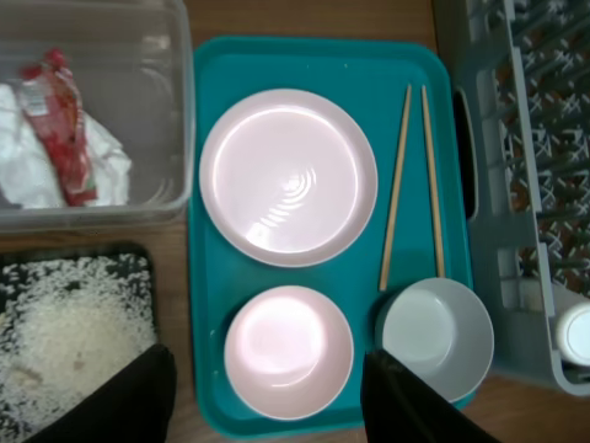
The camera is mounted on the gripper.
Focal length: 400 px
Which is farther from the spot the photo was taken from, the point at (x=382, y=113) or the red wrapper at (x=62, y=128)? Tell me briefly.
I'd go with the point at (x=382, y=113).
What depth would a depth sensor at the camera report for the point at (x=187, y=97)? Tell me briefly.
About 0.319 metres from the camera.
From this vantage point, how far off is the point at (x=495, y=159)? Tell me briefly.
The point at (x=495, y=159) sits about 0.429 metres away.
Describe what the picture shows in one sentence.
A teal tray holding a pink plate, a pink bowl, a white cup or bowl and two chopsticks sits on a wooden surface, surrounded by a clear tub, a gray basket and a dark tray of white grains, with dark gripper fingers at the bottom.
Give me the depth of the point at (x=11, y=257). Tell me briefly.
0.361 metres.
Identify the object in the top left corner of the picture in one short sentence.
It is a clear plastic container.
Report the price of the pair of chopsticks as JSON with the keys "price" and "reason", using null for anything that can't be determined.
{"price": null, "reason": "The price can't be determined from the photo."}
